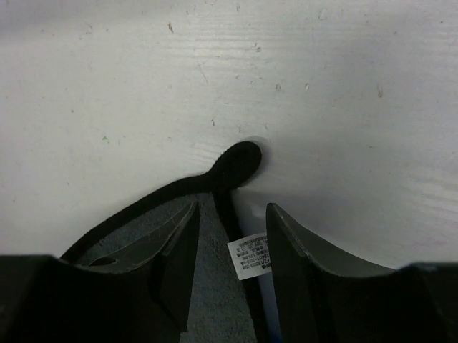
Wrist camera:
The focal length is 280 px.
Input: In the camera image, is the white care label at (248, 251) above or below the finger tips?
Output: Below.
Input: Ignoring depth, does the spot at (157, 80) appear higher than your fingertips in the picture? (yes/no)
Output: Yes.
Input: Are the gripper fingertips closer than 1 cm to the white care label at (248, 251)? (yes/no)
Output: No.
